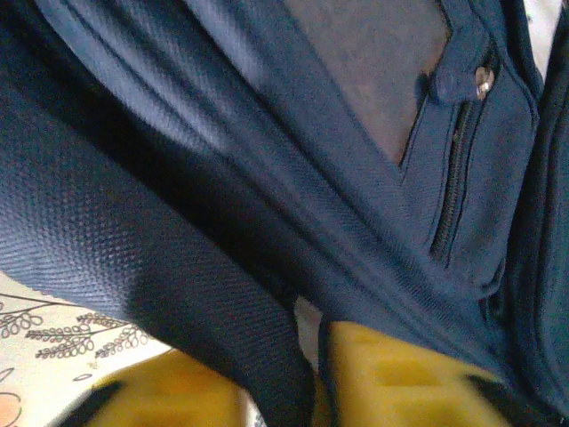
Find the distance between the point at 301,399 and the point at 106,334. Measure in cm. Answer in a sentence.
The point at 106,334 lies at a distance from the point at 301,399 of about 7.4 cm.
Depth estimate for the point at 122,179, please. Measure in cm. Answer in a sentence.
The point at 122,179 is at a depth of 7.2 cm.
Find the distance between the point at 128,244 and the camera. Measure in cm. Answer in a sentence.
The z-distance from the camera to the point at 128,244 is 6.7 cm.
does the point at 437,384 sit closer to the lens than the point at 106,334 does
yes
Range to the point at 301,399 in cm? Answer in a sentence.
The photo places the point at 301,399 at a depth of 8.0 cm.
What's the z-distance of the point at 76,211 from the camera in cm? Answer in a sentence.
Measured from the camera, the point at 76,211 is 6.4 cm away.
What distance is there between the point at 122,179 and the point at 43,261 in cm? Answer in a sentence.
Measured in 3D, the distance from the point at 122,179 to the point at 43,261 is 2.1 cm.
